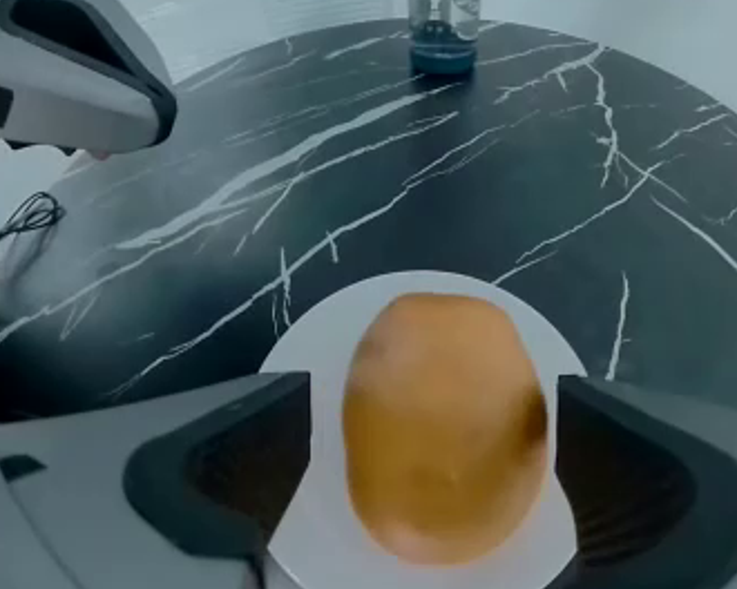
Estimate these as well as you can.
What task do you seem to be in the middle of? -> Grasping or placing a rounded food-like object
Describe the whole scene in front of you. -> A rounded orange-brown object, possibly a potato or bread roll, sits over a white plate between your two gripper fingers. The plate is on a dark marble-patterned table with white veins. A clear bottle with a blue-green lower part stands near the far edge, and another grey and black robotic part is at the upper left.
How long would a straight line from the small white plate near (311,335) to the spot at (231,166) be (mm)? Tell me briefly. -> My estimate is 170 millimeters.
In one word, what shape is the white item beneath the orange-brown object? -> Round
